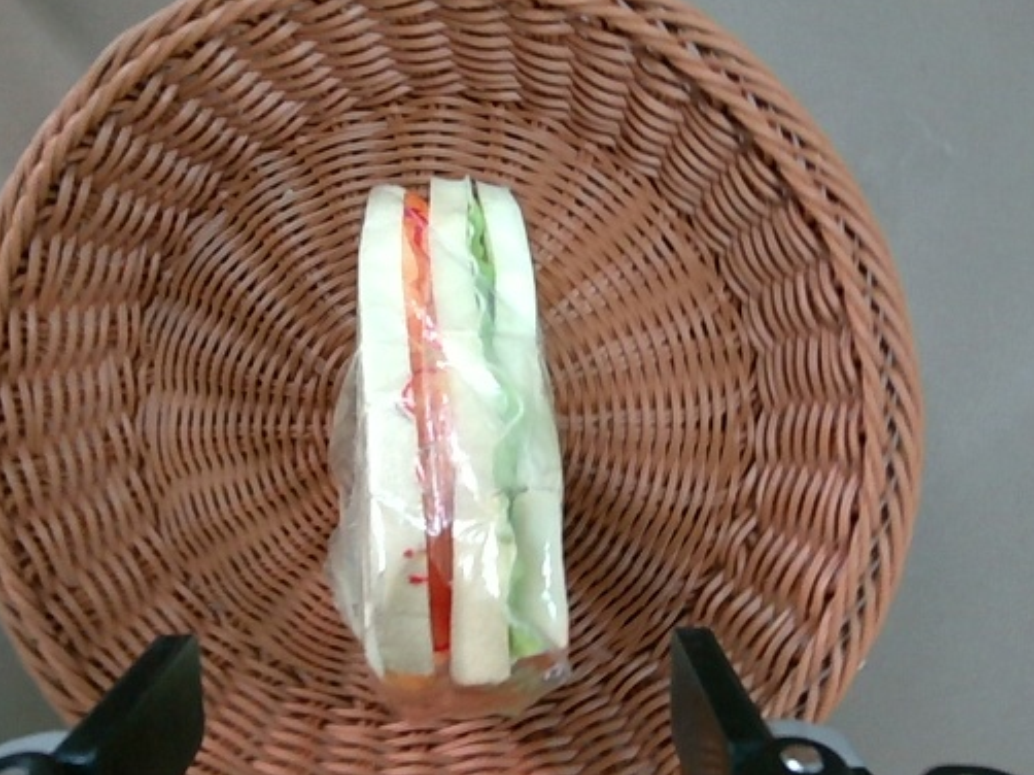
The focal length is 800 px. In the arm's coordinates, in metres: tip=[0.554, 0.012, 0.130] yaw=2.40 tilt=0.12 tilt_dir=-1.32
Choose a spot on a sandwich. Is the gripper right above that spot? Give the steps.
Sandwich: pixel (447, 442)
Spot straight below the gripper: (438, 586)
Gap right in the image ≈ 0.001 m
Gap up in the image ≈ 0.029 m
Image right, in the arm's axes = (cos(yaw), sin(yaw)) = (cos(2.40), sin(2.40)) = (-0.737, 0.675)
Image up, in the arm's axes = (-sin(yaw), cos(yaw)) = (-0.675, -0.737)
Move = gap right · image right + gap up · image up = 0.001 · (-0.737, 0.675) + 0.029 · (-0.675, -0.737) = (-0.020, -0.021) m
New position = tip + move = (0.554, 0.012) + (-0.020, -0.021) = (0.534, -0.009) m
Length of the move = √((-0.020)² + (-0.021)²) = 0.029 m
Lined up (within 0.02 m)? 0.029 ≥ 0.02, so no
